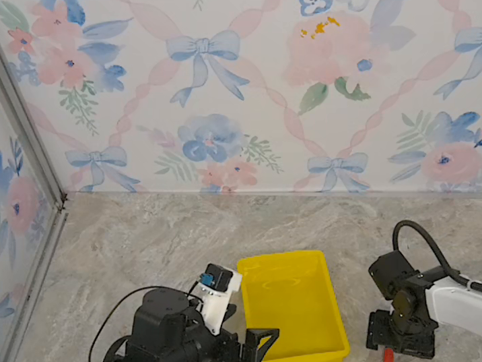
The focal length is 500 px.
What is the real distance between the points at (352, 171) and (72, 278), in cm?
68.6
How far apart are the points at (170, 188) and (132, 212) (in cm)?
11.2
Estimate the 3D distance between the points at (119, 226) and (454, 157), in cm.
80.0
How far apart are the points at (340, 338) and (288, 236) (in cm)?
31.6
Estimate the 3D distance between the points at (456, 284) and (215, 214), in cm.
65.5
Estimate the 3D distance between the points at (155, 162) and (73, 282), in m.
0.34
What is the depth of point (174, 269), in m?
1.09
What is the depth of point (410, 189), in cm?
125.4
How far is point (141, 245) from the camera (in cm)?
113.4
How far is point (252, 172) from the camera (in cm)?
121.4
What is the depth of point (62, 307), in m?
1.04
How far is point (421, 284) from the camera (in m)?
0.71
